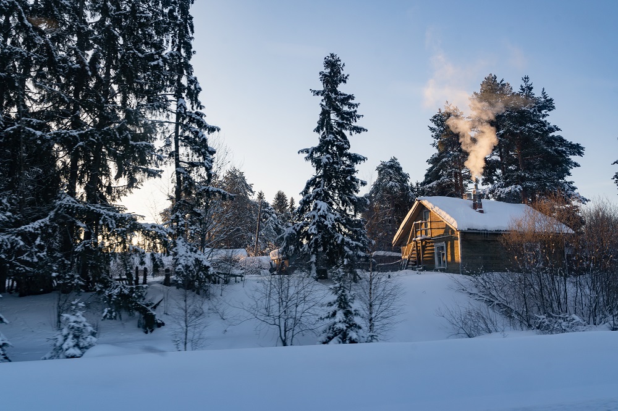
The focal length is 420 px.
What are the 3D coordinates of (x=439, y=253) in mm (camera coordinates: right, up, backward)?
(9828, -3648, -31234)

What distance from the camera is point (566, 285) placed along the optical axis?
699 inches

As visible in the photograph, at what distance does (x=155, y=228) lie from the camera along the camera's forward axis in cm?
1741

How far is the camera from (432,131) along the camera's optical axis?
1843 inches

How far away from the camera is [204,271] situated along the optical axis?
19.4m

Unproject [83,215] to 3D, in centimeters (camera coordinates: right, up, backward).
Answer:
(-884, -38, -1627)

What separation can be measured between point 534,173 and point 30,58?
38586mm

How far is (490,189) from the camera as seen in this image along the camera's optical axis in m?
41.0

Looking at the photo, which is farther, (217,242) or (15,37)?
(217,242)

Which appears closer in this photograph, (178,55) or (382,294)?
(382,294)

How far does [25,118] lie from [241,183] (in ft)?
134

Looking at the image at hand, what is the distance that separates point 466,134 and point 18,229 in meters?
39.4

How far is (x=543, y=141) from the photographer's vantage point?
38125 mm

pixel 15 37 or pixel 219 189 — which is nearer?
pixel 15 37

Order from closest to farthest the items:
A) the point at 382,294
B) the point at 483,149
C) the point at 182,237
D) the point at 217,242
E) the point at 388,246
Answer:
1. the point at 382,294
2. the point at 182,237
3. the point at 217,242
4. the point at 483,149
5. the point at 388,246

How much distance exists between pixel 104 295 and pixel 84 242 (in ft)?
7.60

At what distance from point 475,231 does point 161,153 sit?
2028 centimetres

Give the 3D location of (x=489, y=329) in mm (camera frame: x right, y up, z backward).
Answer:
(6942, -4759, -15953)

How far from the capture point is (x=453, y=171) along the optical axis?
42719 millimetres

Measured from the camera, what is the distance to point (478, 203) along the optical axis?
3084cm

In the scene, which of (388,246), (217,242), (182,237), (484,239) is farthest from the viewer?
(388,246)

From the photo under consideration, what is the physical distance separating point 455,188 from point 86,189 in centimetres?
3606

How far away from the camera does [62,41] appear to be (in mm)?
18531
